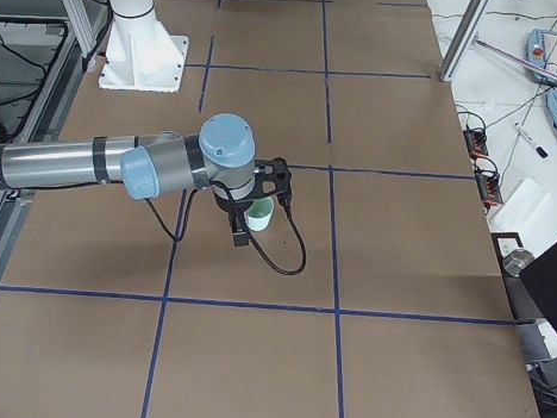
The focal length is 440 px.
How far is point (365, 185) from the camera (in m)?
1.21
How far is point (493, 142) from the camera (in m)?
1.43
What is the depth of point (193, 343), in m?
0.97
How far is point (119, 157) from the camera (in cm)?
73.1
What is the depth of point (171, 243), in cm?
110.5
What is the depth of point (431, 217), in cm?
115.1
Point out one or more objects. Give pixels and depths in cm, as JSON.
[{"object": "white pedestal column with base", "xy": [143, 55], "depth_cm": 138.3}]
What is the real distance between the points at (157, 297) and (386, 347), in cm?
52.6
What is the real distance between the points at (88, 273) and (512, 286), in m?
1.03
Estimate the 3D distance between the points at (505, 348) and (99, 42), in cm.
139.5
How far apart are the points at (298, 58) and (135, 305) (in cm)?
95.8
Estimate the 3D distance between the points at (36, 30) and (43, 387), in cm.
247.4
